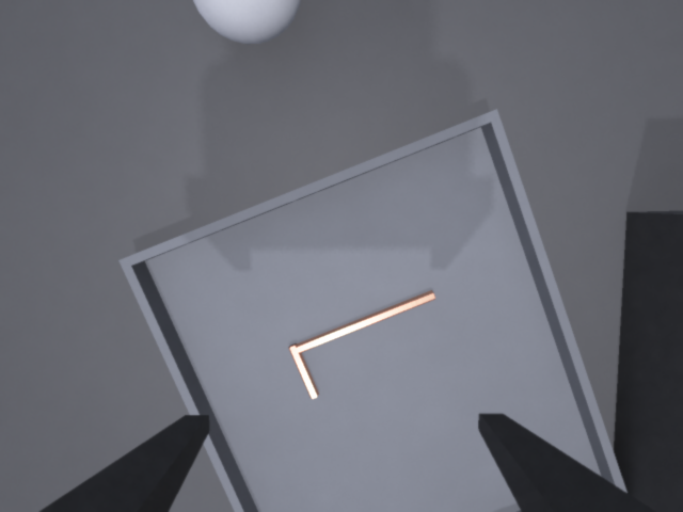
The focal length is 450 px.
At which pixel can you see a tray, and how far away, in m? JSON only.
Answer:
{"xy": [388, 369], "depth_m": 0.196}

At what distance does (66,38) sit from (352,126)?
0.395ft

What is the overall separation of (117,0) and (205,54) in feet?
0.131

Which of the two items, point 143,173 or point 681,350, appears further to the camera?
point 143,173

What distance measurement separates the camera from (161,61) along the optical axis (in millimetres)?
182

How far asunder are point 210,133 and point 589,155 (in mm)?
158

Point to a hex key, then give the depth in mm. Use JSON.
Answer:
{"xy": [348, 330], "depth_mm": 189}

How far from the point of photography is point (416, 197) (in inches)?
7.33

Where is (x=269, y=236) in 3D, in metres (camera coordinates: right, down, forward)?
(-0.030, -0.008, 0.188)

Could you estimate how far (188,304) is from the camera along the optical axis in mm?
192

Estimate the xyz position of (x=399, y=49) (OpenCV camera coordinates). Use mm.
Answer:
(24, -84, 182)

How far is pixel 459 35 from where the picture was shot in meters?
0.181

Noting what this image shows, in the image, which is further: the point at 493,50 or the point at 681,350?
the point at 493,50

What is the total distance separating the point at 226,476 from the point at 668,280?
0.622ft

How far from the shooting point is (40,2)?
17.9cm

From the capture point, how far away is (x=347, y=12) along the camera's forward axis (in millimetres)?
180

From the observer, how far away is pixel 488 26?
0.181 m

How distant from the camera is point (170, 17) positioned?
0.591ft
